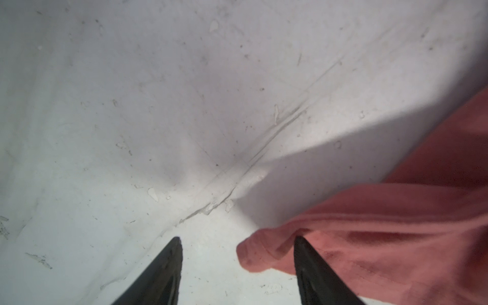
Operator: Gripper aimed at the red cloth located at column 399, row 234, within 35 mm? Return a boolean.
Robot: False
